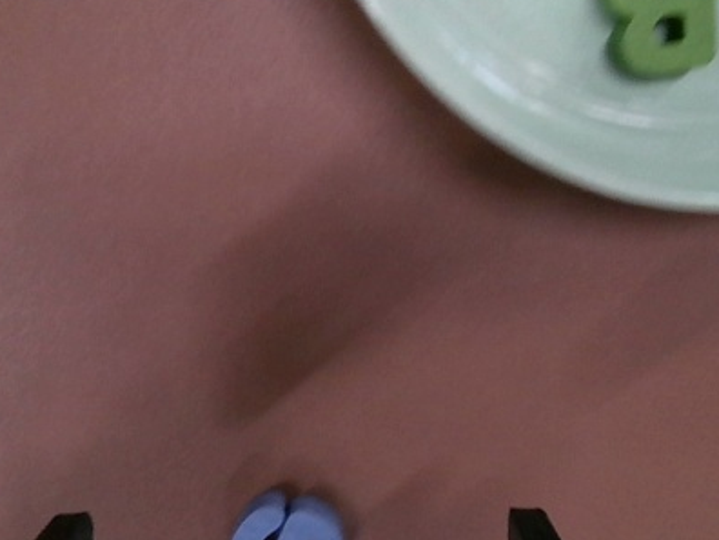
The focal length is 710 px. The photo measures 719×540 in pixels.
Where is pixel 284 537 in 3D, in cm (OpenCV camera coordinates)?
(-2.1, 7.3, 19.1)

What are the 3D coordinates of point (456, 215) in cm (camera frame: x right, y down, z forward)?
(2.5, -1.4, 18.0)

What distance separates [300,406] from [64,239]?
75 millimetres

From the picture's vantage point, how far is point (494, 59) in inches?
6.16

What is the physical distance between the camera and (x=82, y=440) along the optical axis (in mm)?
189

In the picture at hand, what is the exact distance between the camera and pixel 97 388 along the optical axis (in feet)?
0.608

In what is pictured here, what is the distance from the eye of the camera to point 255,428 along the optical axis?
19.1 centimetres

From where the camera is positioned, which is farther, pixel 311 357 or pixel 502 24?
pixel 311 357

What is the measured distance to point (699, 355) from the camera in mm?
194

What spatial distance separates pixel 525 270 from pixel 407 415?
5.1 centimetres

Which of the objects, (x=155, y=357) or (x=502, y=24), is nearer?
(x=502, y=24)

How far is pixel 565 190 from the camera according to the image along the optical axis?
18.0 centimetres

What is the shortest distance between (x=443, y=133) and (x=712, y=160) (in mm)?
62

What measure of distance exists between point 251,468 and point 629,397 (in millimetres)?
107

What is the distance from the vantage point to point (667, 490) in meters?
0.204

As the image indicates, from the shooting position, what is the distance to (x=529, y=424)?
0.196m

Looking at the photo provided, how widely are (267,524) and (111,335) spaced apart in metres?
0.066

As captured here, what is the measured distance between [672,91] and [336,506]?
0.459 feet

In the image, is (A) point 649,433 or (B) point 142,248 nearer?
(B) point 142,248

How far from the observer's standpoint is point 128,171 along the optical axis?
172mm

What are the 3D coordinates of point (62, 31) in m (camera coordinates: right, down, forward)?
(-0.070, -0.056, 0.163)
